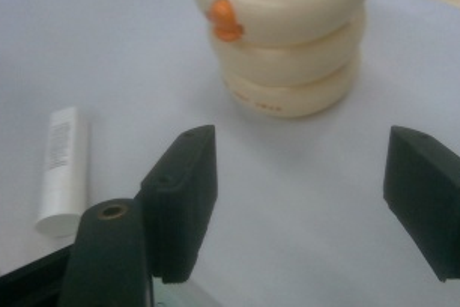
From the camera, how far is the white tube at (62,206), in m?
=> Approximately 0.19 metres.
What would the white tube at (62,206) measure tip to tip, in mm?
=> Approximately 88 millimetres.
